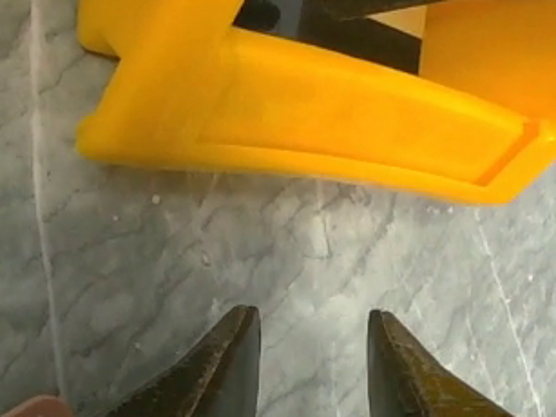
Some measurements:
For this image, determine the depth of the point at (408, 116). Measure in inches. 6 in
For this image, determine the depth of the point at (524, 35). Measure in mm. 169 mm
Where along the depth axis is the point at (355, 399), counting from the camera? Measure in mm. 193 mm
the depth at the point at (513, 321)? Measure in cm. 25 cm
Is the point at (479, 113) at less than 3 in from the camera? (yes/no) no
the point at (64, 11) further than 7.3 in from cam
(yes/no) no
